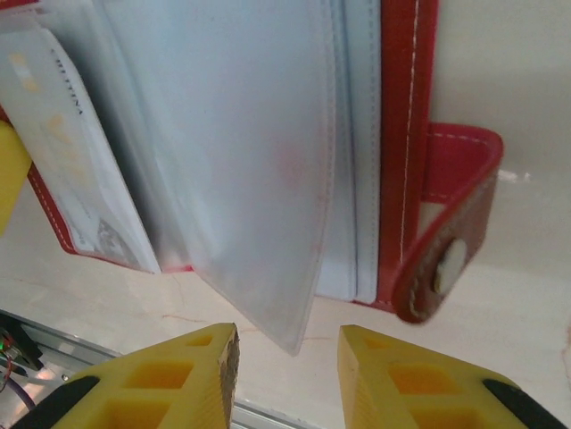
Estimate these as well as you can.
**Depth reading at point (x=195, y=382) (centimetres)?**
6.3 cm

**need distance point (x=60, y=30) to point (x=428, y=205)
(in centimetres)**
11.3 cm

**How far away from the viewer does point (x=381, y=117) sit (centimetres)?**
8.3 cm

